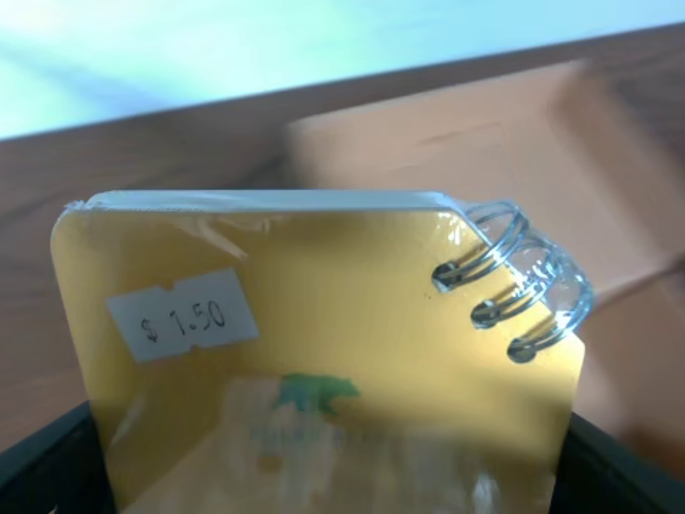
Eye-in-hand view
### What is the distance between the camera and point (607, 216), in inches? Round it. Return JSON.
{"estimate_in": 12}

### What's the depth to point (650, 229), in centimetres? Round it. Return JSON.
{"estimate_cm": 42}

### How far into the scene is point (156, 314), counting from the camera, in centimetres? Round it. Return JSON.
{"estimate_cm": 7}

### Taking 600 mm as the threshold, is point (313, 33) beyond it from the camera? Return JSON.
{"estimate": false}

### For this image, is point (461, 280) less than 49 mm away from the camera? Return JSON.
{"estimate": false}

